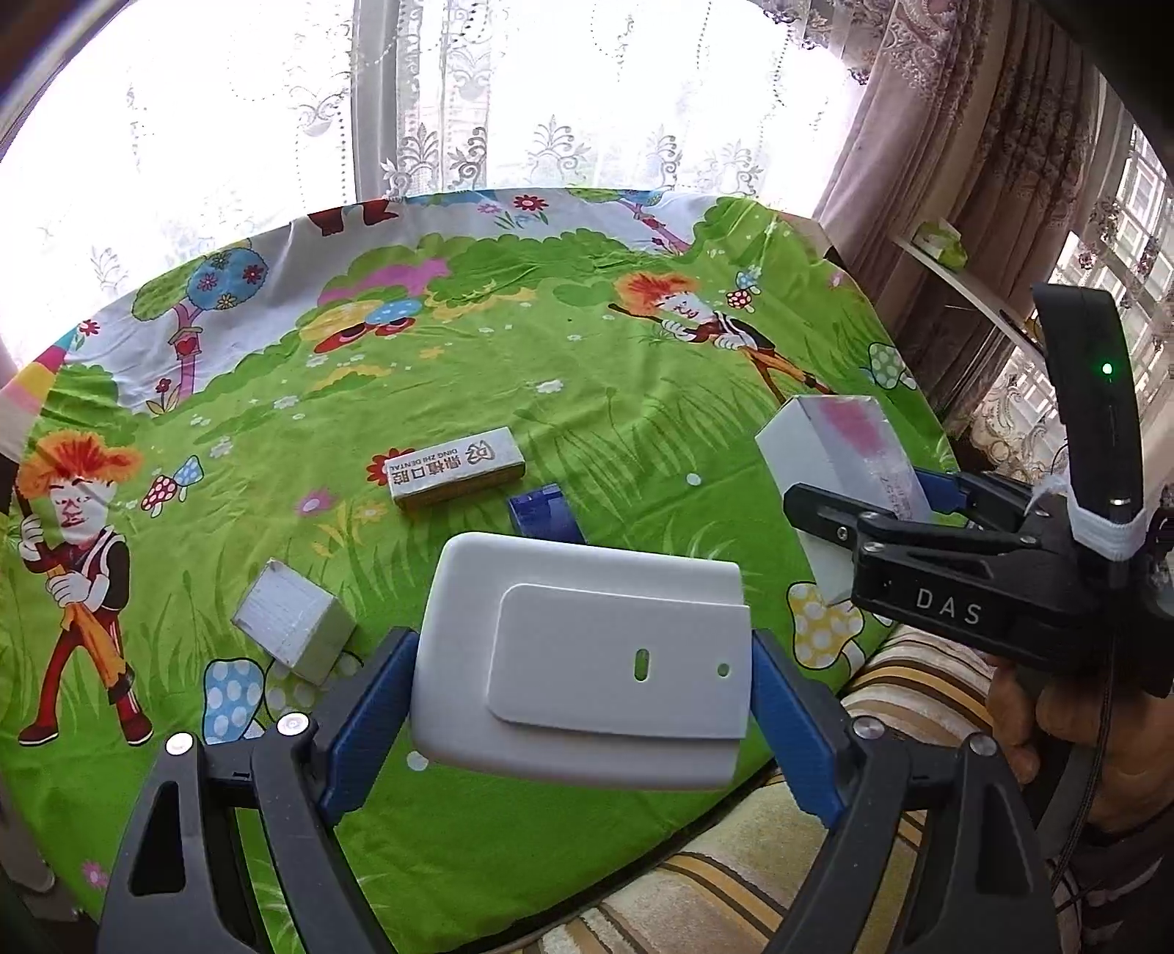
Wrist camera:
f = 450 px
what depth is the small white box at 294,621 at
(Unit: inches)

Approx. 6.6 inches.

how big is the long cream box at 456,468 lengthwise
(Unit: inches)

Approx. 3.1 inches.

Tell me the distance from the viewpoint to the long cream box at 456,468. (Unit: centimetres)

Approx. 25.1 centimetres.

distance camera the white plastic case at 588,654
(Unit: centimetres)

Approx. 10.0 centimetres.

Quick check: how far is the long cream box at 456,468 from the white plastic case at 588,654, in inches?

Approx. 6.9 inches.

